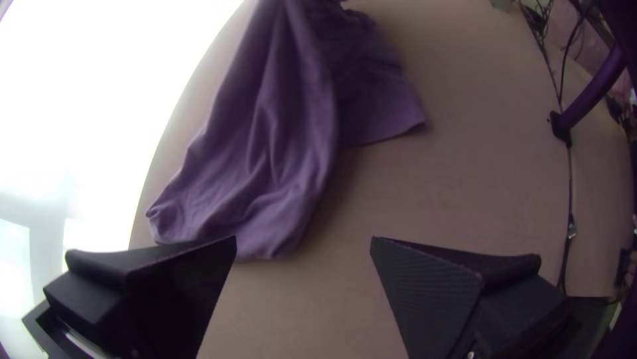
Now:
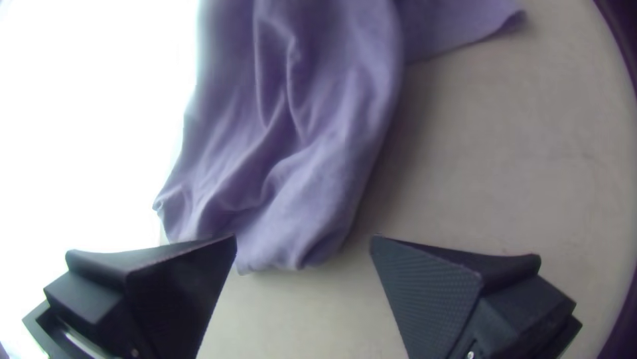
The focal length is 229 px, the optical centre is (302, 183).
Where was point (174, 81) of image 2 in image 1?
[158, 94]
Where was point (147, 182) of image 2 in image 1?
[120, 181]
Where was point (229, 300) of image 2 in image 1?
hidden
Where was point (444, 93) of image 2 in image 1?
[363, 165]
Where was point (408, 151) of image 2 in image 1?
[339, 194]
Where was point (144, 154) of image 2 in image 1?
[121, 155]
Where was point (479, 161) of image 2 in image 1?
[376, 203]
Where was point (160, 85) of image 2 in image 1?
[146, 95]
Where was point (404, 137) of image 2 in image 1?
[337, 186]
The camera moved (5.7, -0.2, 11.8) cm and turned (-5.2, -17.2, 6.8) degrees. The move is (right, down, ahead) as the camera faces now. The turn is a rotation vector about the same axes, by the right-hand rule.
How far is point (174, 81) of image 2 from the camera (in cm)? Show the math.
Same point in image 1: (158, 94)
Lens distortion: too large to triangulate
Estimated depth ≈ 46.9 cm
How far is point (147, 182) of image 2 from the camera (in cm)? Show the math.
Same point in image 1: (120, 181)
Lens distortion: too large to triangulate
Estimated depth ≈ 47.6 cm
